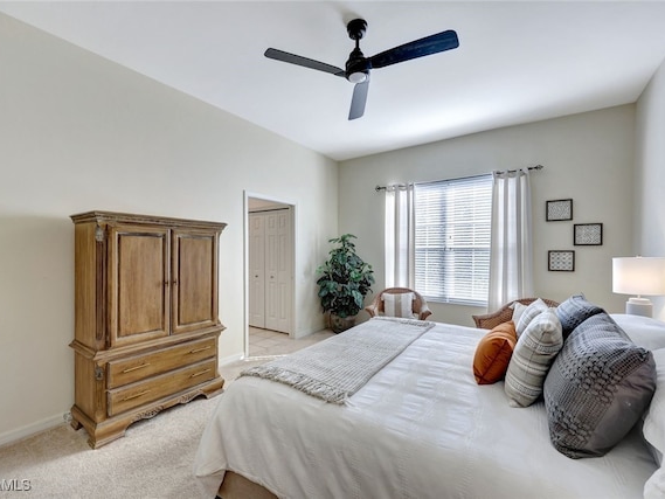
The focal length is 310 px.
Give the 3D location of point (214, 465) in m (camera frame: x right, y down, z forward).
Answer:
(-0.59, 1.08, 1.51)

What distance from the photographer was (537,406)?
1377mm

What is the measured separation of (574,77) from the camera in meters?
2.92

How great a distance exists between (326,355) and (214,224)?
163 centimetres

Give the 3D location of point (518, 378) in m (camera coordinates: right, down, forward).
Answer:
(0.84, 0.58, 1.42)

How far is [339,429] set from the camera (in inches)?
50.0

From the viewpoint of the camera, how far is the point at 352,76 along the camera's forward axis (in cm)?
223

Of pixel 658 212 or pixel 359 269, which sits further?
pixel 359 269

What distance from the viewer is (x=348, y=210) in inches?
213

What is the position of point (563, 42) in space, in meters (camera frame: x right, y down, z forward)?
(1.78, -1.60, 2.42)

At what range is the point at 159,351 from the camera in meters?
2.43

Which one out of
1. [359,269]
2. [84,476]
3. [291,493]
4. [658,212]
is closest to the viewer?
[291,493]

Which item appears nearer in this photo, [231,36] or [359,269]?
[231,36]

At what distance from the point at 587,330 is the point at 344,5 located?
231 centimetres

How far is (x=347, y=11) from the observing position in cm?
209

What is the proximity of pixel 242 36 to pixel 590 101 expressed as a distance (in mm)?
3599

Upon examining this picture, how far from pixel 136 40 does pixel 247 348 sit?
3.24 metres

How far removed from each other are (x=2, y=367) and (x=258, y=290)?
337 cm

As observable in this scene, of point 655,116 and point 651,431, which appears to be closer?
point 651,431

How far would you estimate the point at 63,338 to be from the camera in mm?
2347

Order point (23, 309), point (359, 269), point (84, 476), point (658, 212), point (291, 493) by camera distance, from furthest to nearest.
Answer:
point (359, 269) → point (658, 212) → point (23, 309) → point (84, 476) → point (291, 493)

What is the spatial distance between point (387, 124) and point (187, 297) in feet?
10.1

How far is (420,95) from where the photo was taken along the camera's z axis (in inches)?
126
